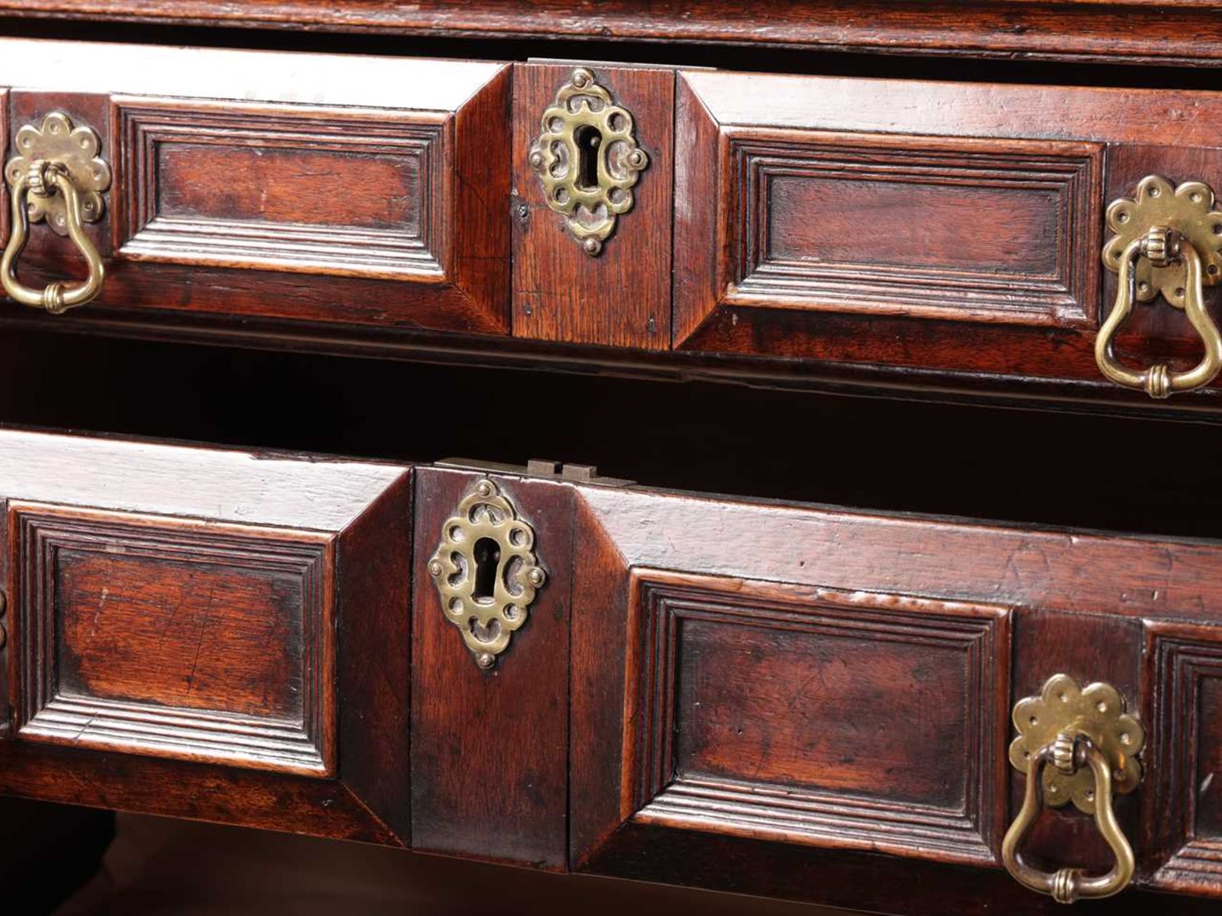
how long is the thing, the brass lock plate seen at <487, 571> Approximately 7.6 centimeters.
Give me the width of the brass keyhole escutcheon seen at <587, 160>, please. Approximately 4.6 centimeters.
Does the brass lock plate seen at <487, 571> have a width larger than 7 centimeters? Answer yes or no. No.
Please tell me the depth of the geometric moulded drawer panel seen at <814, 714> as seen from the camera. Approximately 104.5 centimeters.
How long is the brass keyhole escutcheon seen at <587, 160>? Approximately 7.4 centimeters.
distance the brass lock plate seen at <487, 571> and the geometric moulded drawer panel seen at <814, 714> Approximately 14.5 centimeters.
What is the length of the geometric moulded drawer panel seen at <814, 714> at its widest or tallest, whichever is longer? Approximately 14.5 centimeters.
